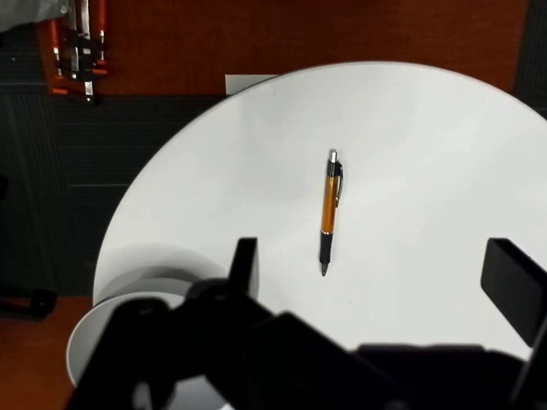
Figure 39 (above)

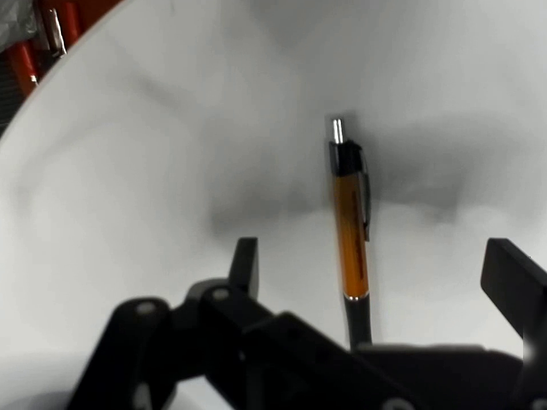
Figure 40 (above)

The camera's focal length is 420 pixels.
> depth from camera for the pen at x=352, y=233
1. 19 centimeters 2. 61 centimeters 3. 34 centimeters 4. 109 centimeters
1.
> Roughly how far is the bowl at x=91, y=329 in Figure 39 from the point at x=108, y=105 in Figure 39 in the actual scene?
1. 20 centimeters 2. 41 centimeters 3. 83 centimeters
3.
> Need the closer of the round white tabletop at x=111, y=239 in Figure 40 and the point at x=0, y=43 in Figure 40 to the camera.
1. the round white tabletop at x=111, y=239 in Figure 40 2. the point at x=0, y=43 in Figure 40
1.
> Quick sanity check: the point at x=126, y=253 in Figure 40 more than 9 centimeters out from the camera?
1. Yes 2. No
1.
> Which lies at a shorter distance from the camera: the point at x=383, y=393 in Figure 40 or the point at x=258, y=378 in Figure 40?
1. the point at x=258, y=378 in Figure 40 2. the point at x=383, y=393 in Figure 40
2.
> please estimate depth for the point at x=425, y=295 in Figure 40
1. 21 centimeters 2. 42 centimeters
1.
